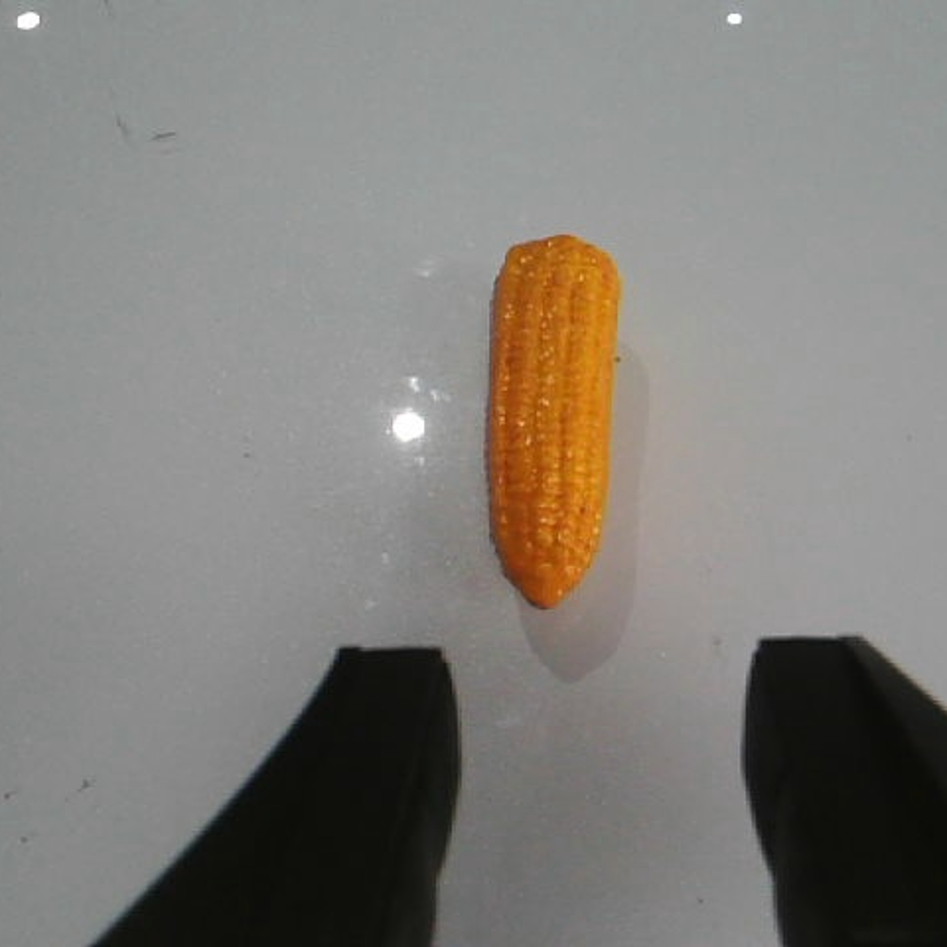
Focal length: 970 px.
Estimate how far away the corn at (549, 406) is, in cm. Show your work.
Physical span ≈ 13.2 cm
Edge pixels: (537, 604), (560, 236)
Apparent span = sqrt((560 - 537)^2 + (604 - 236)^2) = 369 px
Depth = focal length * physical span / apparent span = 970 * 13.2 / 369 = 34.7 cm
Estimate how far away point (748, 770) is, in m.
0.11
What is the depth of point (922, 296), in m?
0.39
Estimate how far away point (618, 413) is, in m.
0.36
